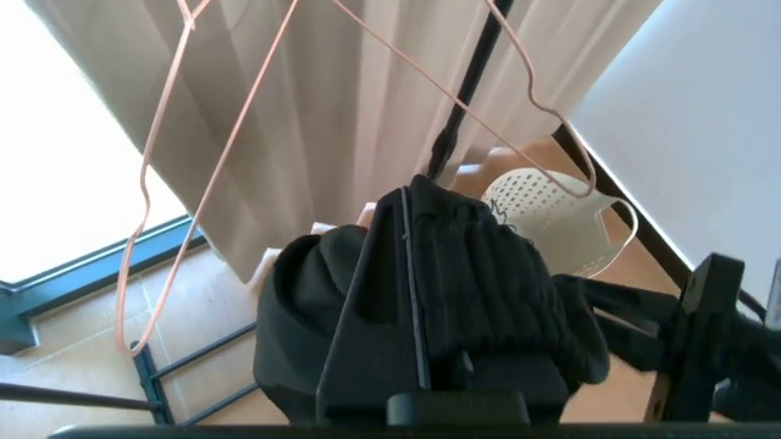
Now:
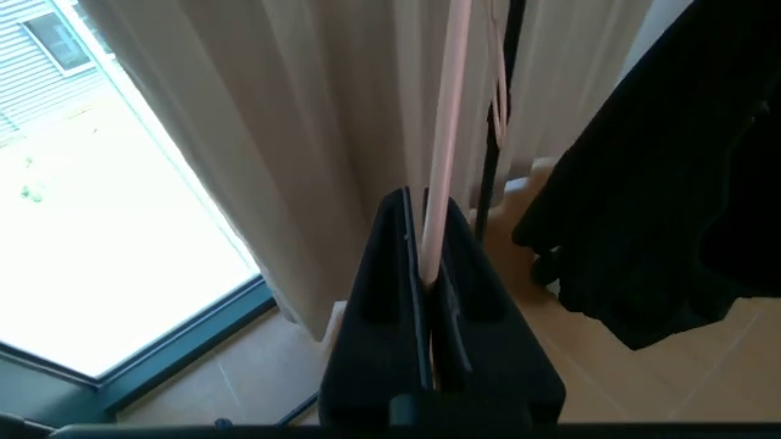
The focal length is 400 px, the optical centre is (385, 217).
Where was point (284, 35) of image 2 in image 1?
[237, 18]
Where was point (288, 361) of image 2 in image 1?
[213, 296]
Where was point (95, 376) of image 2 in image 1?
[10, 281]
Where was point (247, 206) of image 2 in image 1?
[181, 167]
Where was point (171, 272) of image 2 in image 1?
[101, 195]
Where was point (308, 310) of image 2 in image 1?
[238, 258]
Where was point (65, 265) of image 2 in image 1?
out of view
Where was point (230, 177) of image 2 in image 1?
[164, 141]
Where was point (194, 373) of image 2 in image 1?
[117, 292]
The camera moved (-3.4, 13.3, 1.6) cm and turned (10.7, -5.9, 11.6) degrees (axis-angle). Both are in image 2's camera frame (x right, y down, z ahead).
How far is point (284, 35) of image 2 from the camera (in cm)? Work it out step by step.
Same point in image 1: (237, 18)
Lens distortion: small
Without the rotation = (237, 18) rotated by (-10.7, 5.9, -11.6) degrees = (264, 135)
Disparity in y = 135 - 35 = 100 px
Pixels from centre = 135 - 217 = -82 px
Depth = (focal length × move down - pixels from centre × move ahead) / disparity = (400 × 13.3 - (-82) × 1.6) / 100 = (5320 - (-131.2)) / 100 = 5451.2 / 100 = 54.5 cm
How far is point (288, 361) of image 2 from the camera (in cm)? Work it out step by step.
Same point in image 1: (213, 296)
Lens distortion: small
Without the rotation = (213, 296) rotated by (-10.7, 5.9, -11.6) degrees = (278, 403)
Disparity in y = 403 - 361 = 42 px
Pixels from centre = 403 - 217 = 186 px
Depth = (focal length × move down - pixels from centre × move ahead) / disparity = (400 × 13.3 - 186 × 1.6) / 42 = (5320 - 297.6) / 42 = 5022.4 / 42 = 119.6 cm
